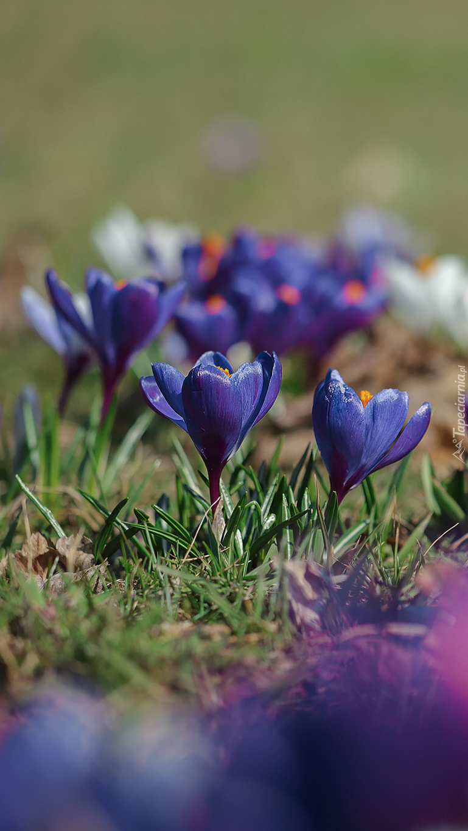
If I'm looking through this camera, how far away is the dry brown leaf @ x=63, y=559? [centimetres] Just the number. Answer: 31
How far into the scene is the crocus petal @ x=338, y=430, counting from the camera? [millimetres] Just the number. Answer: 275
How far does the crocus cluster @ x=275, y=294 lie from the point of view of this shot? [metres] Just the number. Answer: 0.45
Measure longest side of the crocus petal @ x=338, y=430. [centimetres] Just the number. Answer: 3
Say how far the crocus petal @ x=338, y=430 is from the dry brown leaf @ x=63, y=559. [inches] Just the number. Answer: 4
